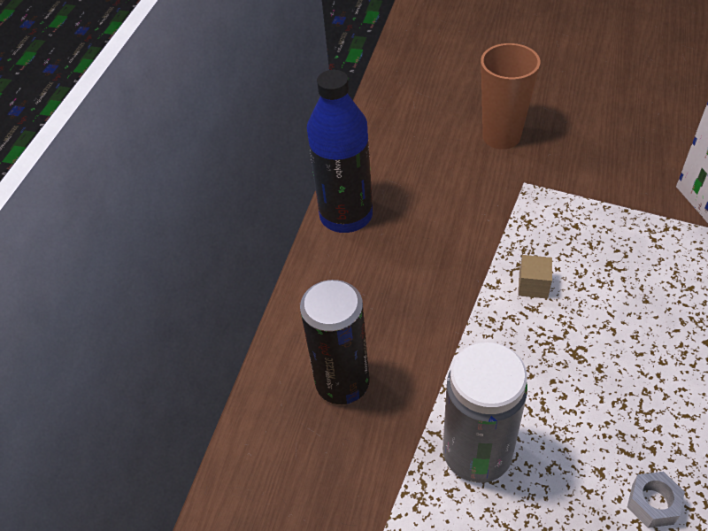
Depth check: which is nearer the camera, the bottle located at 340,156 or the surface at 437,93?
bottle located at 340,156
How far are the bottle located at 340,156 and the cube located at 534,276 from each other? (Unit: inches)
9.1
Tell me the distance from the viewpoint to the cube located at 534,276. (Unit: inches)
30.5
what depth is the cup located at 506,92 at
(Unit: inches)
34.0
Looking from the camera, how much further away is the surface at 257,86 than the surface at 532,268? (Unit: inches)
18.1
In this photo, does the nut located at 664,488 lie less than 10 in from the point the shot was taken from?
No
